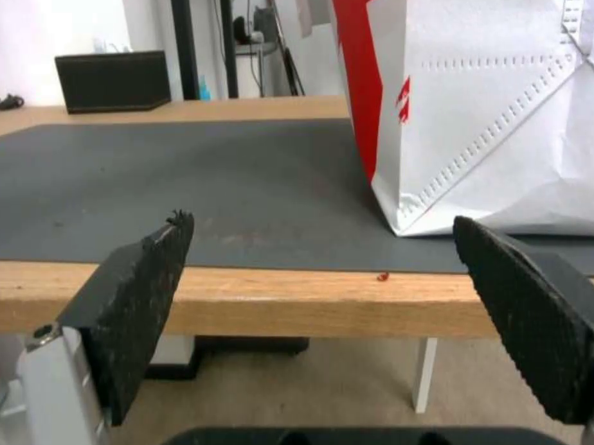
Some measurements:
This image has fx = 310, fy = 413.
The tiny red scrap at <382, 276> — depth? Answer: 8.9 in
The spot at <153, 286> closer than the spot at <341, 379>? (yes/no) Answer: yes
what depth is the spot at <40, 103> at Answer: 33.8 in
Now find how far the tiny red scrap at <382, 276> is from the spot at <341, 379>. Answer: 39.7 in
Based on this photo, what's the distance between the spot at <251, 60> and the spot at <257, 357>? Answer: 50.4 in
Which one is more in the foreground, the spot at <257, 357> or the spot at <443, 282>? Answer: the spot at <443, 282>
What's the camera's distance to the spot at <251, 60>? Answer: 72.7 in
